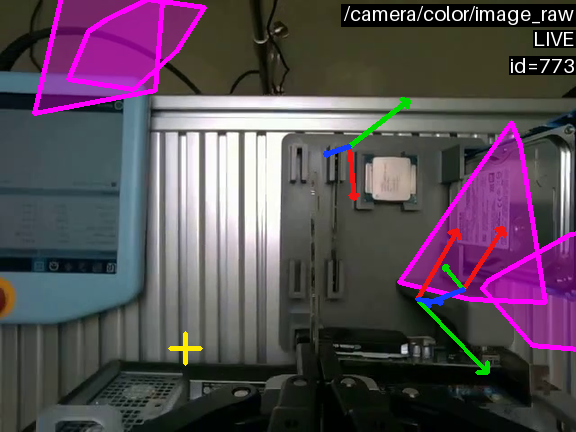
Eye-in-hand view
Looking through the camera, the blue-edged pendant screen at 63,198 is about 323mm away.
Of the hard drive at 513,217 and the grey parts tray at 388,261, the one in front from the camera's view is the hard drive.
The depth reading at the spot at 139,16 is 1221mm.
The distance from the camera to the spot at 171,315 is 357mm.
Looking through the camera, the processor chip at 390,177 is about 343mm away.
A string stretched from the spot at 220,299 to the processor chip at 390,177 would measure 207mm.
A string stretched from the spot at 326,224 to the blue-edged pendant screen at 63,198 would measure 248mm.
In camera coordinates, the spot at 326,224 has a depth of 354mm.
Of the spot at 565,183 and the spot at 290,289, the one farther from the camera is the spot at 290,289.
